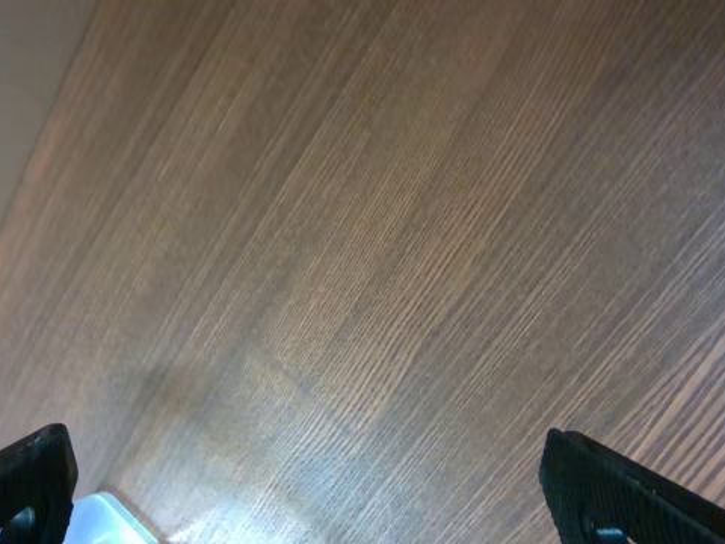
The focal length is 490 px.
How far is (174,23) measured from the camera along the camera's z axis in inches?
15.03

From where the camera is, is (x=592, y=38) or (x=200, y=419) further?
(x=200, y=419)

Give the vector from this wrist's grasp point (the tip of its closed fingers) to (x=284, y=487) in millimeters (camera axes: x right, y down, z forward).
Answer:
(-45, 112, 235)

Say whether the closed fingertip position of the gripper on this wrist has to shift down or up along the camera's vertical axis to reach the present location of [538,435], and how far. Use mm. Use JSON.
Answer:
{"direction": "down", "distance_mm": 57}

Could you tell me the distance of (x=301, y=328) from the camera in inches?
13.07

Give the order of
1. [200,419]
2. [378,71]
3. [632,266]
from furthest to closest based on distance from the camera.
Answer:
[200,419] → [378,71] → [632,266]

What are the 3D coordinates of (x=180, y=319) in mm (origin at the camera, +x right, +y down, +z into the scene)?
(-139, 36, 364)

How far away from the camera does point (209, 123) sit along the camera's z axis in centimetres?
36.6

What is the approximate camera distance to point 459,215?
0.304 m

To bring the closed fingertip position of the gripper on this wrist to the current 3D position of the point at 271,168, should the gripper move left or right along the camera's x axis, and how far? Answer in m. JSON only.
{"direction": "left", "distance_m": 0.057}

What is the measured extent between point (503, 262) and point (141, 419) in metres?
0.293

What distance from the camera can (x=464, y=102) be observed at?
1.006 ft

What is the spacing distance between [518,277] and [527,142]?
7.9cm

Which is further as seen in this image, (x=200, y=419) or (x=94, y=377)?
(x=94, y=377)

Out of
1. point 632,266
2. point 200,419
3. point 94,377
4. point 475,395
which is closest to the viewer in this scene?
point 632,266

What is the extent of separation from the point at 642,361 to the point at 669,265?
5.3cm

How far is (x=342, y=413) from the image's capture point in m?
0.320

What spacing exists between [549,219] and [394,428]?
0.155m

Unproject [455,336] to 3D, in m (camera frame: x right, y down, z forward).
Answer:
(0.055, 0.038, 0.301)

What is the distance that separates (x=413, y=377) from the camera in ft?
1.007

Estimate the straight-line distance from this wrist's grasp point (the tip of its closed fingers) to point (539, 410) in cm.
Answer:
22.2

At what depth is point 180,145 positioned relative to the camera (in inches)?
14.67

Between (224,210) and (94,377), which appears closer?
(224,210)

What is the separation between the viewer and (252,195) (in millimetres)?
350

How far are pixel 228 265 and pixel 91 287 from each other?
138 millimetres

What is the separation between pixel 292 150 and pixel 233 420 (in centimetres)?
19.7

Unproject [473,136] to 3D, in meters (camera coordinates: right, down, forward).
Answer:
(0.067, -0.082, 0.304)
